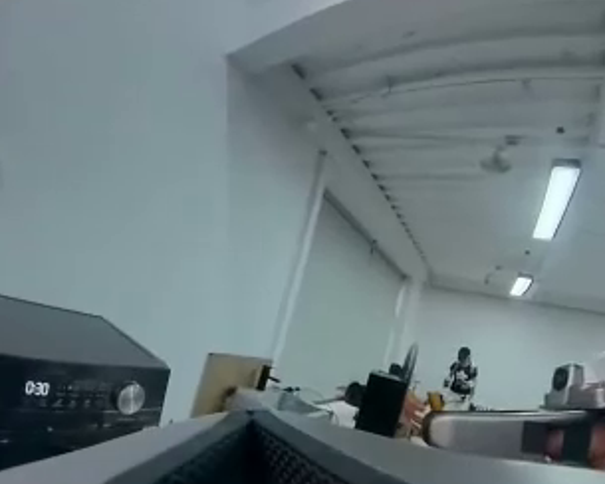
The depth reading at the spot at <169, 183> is 138 cm.
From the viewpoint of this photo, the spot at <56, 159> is 93 cm away.
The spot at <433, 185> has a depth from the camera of 302 cm.
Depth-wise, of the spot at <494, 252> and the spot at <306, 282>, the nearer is the spot at <306, 282>.
